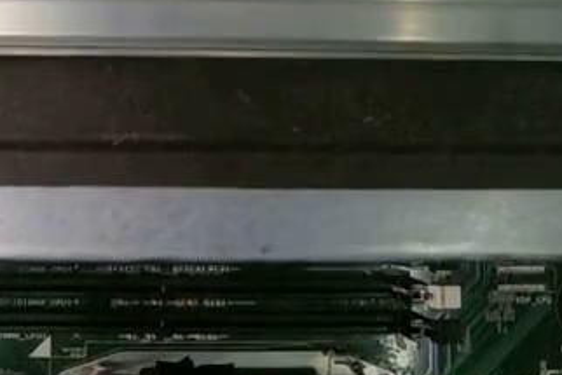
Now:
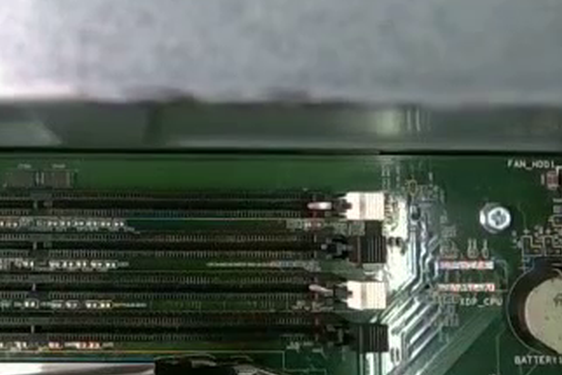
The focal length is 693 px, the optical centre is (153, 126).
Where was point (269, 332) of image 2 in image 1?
[359, 326]
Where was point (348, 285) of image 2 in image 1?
[428, 288]
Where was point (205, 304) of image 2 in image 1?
[304, 302]
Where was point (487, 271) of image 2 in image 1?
[540, 274]
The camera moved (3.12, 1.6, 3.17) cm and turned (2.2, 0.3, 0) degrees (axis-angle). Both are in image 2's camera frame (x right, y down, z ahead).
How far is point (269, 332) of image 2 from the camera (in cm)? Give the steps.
Match in image 1: (359, 326)
Lens distortion: small
With the camera's turn undone = (359, 326) rotated by (-2.2, -0.3, 0) degrees = (357, 355)
Shift in x = 357 - 269 = 88 px
Pixels from centre = 357 - 153 = 204 px
Depth = (focal length * move right - pixels from centre * move ahead) / shift = (693 * 3.12 - 204 * 3.17) / 88 = (2162.16 - 646.68) / 88 = 1515.48 / 88 = 17.2 cm
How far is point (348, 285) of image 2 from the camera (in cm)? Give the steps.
Match in image 1: (428, 288)
Lens distortion: small
With the camera's turn undone = (428, 288) rotated by (-2.2, -0.3, 0) degrees = (426, 316)
Shift in x = 426 - 348 = 78 px
Pixels from centre = 426 - 153 = 273 px
Depth = (focal length * move right - pixels from centre * move ahead) / shift = (693 * 3.12 - 273 * 3.17) / 78 = (2162.16 - 865.41) / 78 = 1296.75 / 78 = 16.6 cm
